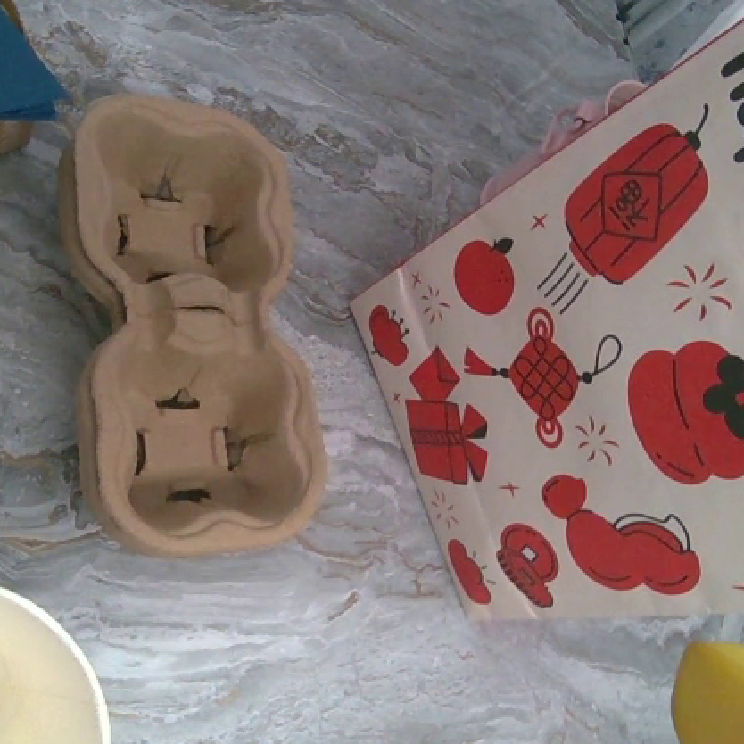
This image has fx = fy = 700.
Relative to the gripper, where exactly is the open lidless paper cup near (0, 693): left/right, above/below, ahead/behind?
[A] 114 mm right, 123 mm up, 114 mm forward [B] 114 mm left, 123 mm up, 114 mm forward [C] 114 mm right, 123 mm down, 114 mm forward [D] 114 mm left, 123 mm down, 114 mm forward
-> [D] 114 mm left, 123 mm down, 114 mm forward
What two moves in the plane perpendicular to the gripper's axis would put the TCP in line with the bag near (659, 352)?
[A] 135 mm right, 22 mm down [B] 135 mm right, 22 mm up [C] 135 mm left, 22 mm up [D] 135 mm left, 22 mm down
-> [A] 135 mm right, 22 mm down
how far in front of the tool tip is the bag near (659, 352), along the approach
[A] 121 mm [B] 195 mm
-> [B] 195 mm
